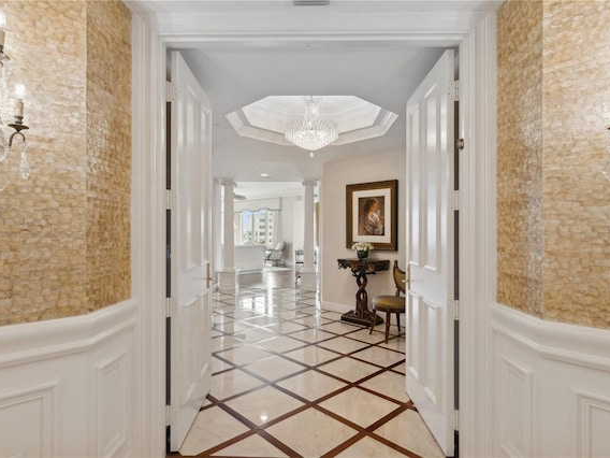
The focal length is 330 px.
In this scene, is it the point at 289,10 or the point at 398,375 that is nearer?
the point at 289,10

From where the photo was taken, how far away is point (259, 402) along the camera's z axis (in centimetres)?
256

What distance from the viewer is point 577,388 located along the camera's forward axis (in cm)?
135

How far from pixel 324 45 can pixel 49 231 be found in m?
1.69

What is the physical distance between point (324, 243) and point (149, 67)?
4320mm

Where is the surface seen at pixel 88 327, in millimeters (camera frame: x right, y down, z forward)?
(-932, 424, 1414)

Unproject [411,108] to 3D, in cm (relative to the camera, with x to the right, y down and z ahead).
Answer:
(83, -94, 257)

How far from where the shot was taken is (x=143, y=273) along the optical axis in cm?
180

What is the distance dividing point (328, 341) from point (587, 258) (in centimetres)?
309

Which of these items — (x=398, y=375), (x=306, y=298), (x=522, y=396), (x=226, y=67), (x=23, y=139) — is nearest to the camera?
(x=23, y=139)

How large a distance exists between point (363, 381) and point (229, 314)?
2.98 meters

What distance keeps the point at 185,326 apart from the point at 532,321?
189 centimetres

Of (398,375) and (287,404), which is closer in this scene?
(287,404)

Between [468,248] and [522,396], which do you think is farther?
[468,248]

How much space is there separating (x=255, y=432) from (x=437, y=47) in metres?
2.75

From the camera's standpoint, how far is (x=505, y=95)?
5.49 feet

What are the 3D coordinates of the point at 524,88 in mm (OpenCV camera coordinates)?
(1020, -650, 1531)

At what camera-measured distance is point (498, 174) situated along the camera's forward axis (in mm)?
1719

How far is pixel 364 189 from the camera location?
5.21 m

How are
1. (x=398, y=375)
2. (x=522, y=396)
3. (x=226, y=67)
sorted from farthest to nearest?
(x=398, y=375)
(x=226, y=67)
(x=522, y=396)

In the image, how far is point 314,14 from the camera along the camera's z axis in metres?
1.81

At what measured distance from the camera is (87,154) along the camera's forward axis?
56.5 inches

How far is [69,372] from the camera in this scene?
4.60 ft
